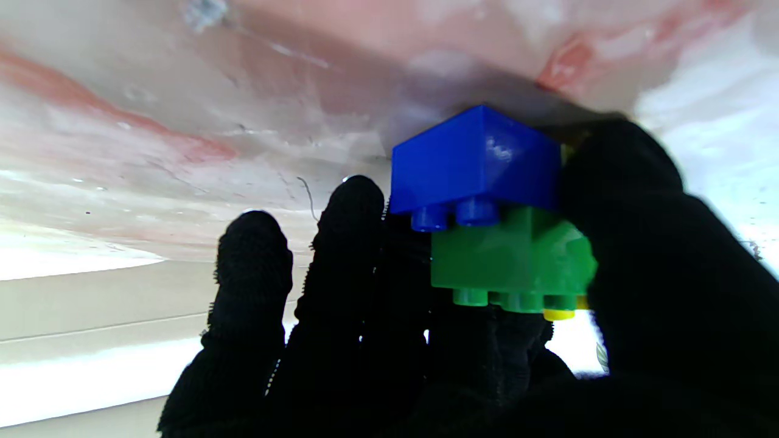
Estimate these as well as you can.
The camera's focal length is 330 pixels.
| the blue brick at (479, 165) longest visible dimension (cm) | 4 |
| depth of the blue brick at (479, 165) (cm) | 7 |
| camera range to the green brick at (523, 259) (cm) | 7 |
